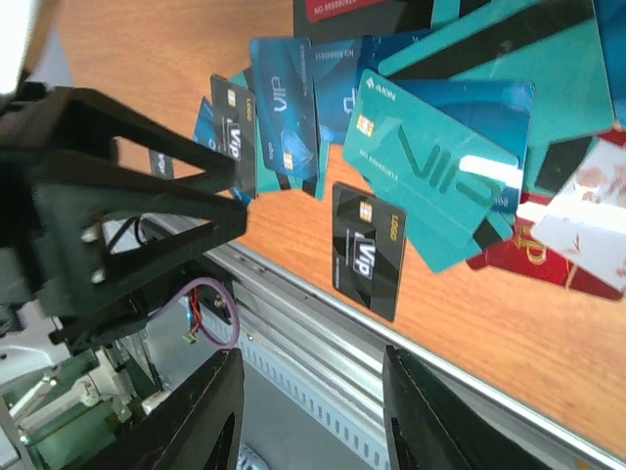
Q1. Which object is closer to the gripper's fingertips, the black VIP credit card near (368, 225) or the red card near (520, 255)?
A1. the red card

Q2. With the dark grey VIP card near (233, 102) as the fixed target, is the black VIP credit card near (368, 225) moved down or up in the image?
A2. up

Q3. relative to the red card near (520, 255), is the dark grey VIP card near (233, 102) left or right in the picture?
A3. left

Q4. In the wrist camera image, does the dark grey VIP card near (233, 102) need to be moved right or left to be at the teal card near (423, 161)?
A4. right

Q5. If the gripper picked up the dark grey VIP card near (233, 102), would it bring it closer to the camera or farther from the camera to place it at the red card near (520, 255)?
A5. closer

Q6. To get the red card near (520, 255) to the teal card near (423, 161), which way does it have to go in the frame: down or up?
A6. up

